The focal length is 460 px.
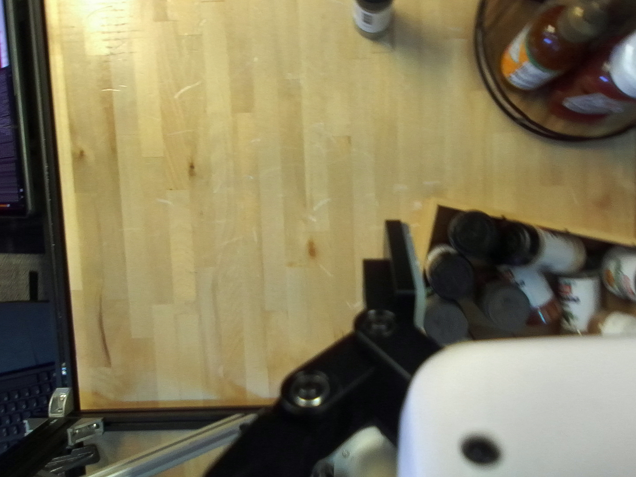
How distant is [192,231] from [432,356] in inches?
20.41

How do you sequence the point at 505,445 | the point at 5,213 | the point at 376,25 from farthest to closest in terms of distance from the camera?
the point at 5,213 > the point at 376,25 > the point at 505,445

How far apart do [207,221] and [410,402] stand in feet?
1.700

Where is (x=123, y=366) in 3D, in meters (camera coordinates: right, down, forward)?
(-0.246, 0.162, 0.610)

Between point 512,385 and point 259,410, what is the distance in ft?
1.829

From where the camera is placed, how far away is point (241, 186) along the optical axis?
57.1 cm

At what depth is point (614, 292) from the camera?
0.490 metres

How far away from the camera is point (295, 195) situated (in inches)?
22.29

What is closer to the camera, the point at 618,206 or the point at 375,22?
the point at 375,22

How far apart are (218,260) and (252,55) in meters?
0.251

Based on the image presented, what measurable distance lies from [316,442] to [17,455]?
56.1 centimetres

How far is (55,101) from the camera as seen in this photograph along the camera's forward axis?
1.903ft

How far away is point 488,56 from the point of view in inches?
19.88

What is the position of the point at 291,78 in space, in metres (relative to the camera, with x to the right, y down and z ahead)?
(-0.031, -0.191, 0.552)

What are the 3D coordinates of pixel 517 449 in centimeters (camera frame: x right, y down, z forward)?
(3.0, 3.2, 6.9)

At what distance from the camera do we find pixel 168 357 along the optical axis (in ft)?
1.980

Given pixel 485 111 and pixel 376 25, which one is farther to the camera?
pixel 485 111

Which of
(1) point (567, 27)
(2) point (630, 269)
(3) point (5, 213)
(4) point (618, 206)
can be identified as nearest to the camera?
(1) point (567, 27)

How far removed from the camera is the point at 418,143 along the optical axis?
0.546 meters

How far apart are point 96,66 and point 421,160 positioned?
1.325 feet

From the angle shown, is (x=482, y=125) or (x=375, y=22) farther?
(x=482, y=125)

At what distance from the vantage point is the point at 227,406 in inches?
23.73

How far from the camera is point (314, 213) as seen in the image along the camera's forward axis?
22.29 inches
